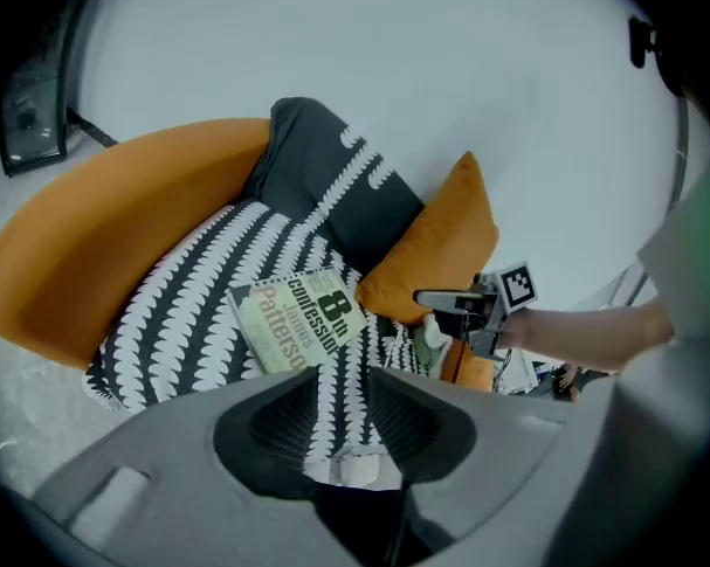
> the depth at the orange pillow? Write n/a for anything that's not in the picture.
42.6 centimeters
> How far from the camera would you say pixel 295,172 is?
41.2 centimeters
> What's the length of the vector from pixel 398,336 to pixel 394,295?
14.2 centimeters
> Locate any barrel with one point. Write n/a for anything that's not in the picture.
n/a
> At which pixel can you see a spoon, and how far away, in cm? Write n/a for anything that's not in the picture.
n/a
